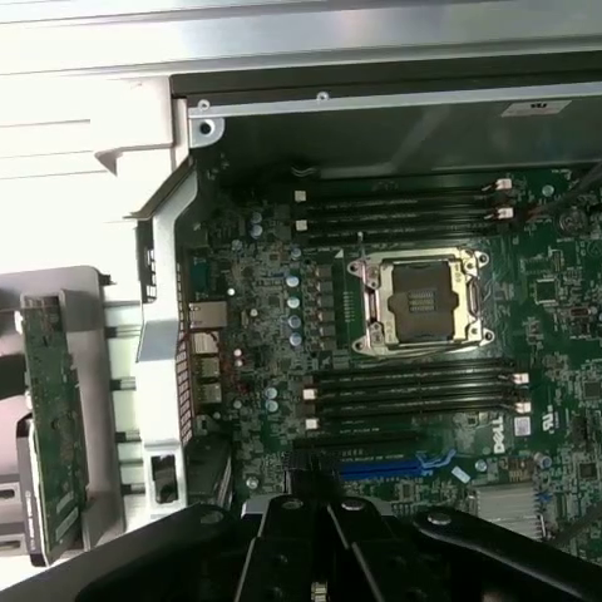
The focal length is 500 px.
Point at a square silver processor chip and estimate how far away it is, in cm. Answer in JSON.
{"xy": [422, 291], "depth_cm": 35.5}
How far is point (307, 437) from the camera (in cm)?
35.5
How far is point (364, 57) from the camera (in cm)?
36.8
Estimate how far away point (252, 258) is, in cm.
35.6
